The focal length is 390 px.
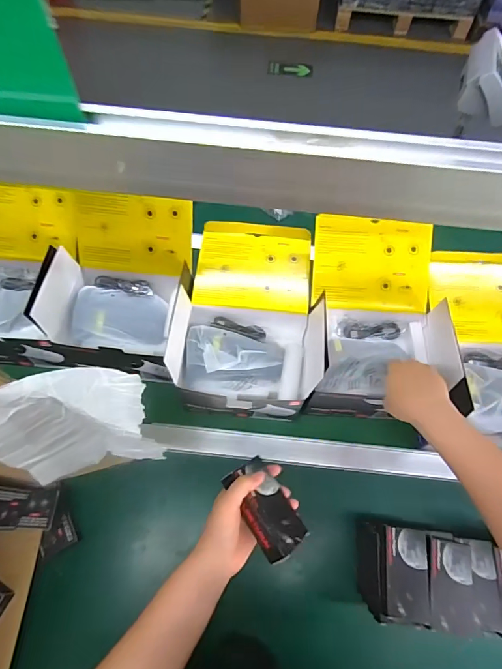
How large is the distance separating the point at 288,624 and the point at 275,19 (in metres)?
2.805

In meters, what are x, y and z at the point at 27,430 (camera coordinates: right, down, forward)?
(-0.234, 0.100, 0.410)

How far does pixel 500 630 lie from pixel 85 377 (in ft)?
1.984

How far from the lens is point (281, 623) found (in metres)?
0.731

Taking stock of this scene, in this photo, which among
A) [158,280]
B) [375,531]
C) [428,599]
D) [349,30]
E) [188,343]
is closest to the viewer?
[428,599]

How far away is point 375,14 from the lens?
2223 millimetres

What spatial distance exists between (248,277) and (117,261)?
22.9 centimetres

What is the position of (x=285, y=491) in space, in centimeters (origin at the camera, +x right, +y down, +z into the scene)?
(4.3, 19.1, 47.8)

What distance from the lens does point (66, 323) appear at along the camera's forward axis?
2.144 feet

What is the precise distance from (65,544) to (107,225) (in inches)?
19.98

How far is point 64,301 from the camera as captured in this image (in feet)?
2.128

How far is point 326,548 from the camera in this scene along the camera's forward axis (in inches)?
30.16

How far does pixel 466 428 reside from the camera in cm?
43.8

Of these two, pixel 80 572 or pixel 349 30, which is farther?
pixel 349 30

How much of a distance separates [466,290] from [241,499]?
1.740ft

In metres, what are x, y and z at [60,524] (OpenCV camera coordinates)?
(-0.290, 0.289, 0.597)

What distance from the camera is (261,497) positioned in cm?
44.6

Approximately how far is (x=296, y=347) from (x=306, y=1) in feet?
7.854

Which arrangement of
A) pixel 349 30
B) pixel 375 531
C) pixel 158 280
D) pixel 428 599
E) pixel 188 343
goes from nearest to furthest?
1. pixel 428 599
2. pixel 375 531
3. pixel 188 343
4. pixel 158 280
5. pixel 349 30

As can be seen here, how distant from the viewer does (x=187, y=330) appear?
662 mm

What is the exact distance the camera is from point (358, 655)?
2.241 ft

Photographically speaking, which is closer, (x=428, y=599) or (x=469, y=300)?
(x=428, y=599)
